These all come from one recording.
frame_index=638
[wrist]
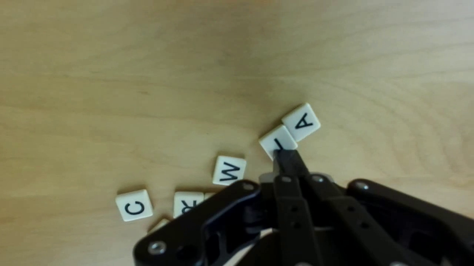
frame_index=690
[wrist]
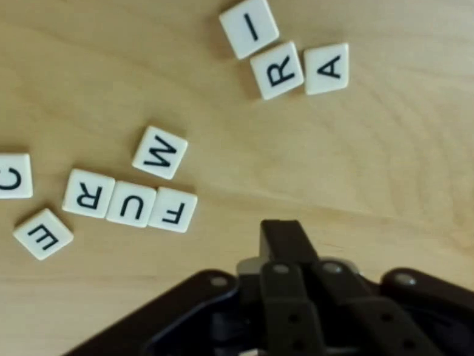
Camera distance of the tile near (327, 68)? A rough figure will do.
0.19 m
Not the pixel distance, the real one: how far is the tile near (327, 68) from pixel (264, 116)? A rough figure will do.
0.03 m
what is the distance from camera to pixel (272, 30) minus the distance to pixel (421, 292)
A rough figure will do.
0.06 m
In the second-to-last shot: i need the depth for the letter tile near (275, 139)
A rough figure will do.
0.17 m
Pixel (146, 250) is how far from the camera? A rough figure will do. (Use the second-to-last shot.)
0.08 m
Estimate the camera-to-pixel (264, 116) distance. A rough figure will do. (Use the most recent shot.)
0.20 m
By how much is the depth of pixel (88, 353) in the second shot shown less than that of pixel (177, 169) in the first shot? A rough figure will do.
0.08 m
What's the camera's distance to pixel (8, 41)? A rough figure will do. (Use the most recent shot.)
0.16 m
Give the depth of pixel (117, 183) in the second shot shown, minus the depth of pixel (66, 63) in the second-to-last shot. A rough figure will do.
0.05 m
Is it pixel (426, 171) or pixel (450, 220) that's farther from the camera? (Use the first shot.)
pixel (426, 171)
